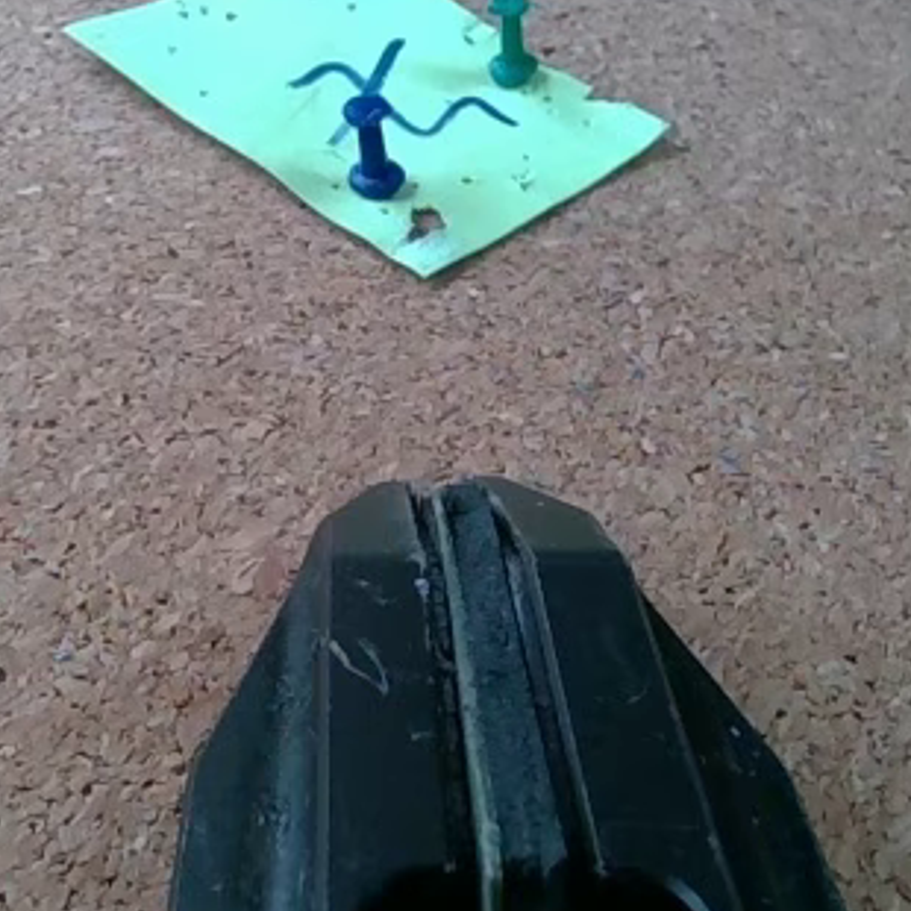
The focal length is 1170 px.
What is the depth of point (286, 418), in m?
0.126
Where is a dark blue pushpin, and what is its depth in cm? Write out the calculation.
Pixel: (377, 177)
Opposite edges: (372, 94), (377, 197)
Apparent span = sqrt((377 - 372)^2 + (197 - 94)^2) = 103 px
Physical span ≈ 1.3 cm
Depth = focal length * physical span / apparent span = 1170 * 1.3 / 103 = 14.8 cm
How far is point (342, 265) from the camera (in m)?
0.145
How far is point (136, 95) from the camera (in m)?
0.170
